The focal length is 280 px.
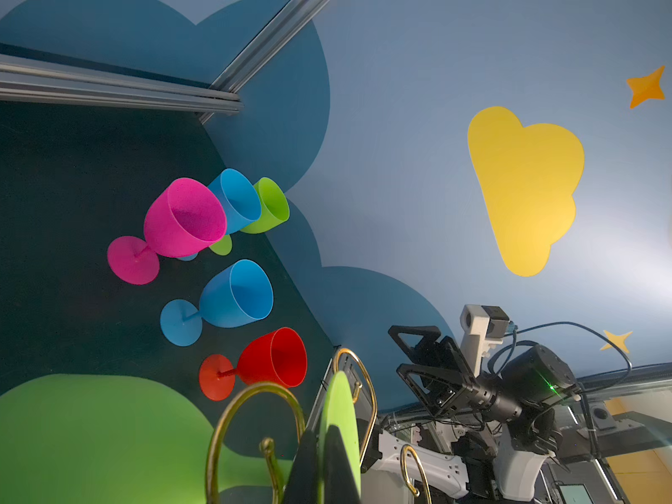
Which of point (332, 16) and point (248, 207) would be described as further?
point (332, 16)

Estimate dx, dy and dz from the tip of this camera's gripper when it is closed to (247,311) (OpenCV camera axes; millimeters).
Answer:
(-130, 27, 331)

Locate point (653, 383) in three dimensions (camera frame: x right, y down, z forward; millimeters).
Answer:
(726, 282, 674)

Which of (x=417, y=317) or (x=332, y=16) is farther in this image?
(x=417, y=317)

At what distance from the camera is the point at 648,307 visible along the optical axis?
0.654 metres

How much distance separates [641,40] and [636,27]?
0.070 feet

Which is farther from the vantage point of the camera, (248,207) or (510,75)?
(510,75)

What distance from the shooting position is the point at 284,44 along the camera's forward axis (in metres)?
0.643

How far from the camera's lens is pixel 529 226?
0.654 meters

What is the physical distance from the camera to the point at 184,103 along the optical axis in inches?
22.09

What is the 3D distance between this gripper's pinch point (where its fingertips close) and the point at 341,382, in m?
0.027

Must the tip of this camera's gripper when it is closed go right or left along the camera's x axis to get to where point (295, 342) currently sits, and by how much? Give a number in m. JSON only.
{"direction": "left", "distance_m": 0.060}

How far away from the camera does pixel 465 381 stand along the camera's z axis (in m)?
0.358

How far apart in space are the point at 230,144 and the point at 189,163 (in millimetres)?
175

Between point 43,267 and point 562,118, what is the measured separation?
33.34 inches

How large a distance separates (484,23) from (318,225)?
1.602 feet

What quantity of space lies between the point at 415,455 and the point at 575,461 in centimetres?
34.9

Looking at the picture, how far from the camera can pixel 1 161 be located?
32.8 cm

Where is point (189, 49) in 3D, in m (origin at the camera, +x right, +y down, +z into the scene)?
(-0.267, -0.336, 0.530)

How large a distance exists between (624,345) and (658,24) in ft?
1.932

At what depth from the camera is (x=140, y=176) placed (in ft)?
1.602

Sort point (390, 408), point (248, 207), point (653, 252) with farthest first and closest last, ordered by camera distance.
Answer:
1. point (390, 408)
2. point (653, 252)
3. point (248, 207)

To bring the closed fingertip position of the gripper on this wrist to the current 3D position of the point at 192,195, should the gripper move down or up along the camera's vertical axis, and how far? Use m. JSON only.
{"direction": "up", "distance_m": 0.127}

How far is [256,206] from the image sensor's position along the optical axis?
1.576 feet

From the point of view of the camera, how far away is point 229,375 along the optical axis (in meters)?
0.461

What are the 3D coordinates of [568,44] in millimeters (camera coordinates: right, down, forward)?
(387, -322, 543)

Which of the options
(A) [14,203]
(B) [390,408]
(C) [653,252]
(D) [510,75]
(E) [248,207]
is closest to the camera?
(A) [14,203]
